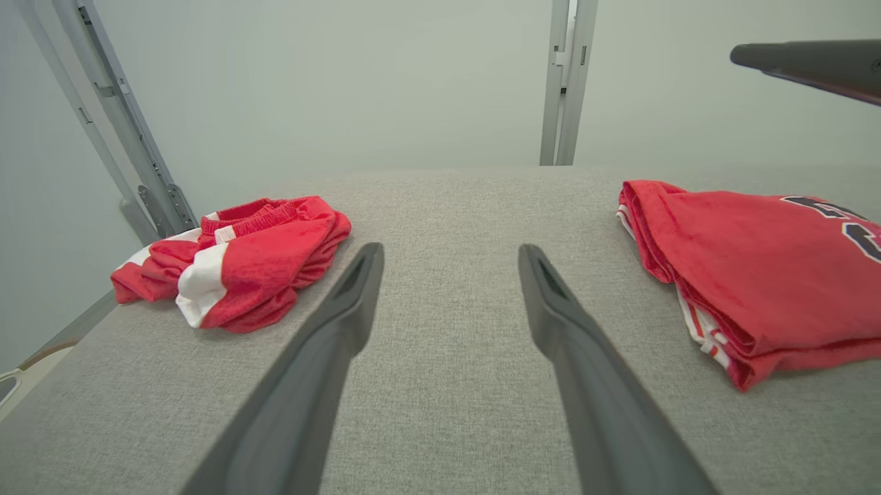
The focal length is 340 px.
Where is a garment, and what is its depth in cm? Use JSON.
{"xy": [234, 267], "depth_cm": 23.3}
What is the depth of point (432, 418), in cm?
19.8
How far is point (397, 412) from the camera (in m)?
0.203
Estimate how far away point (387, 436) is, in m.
0.193
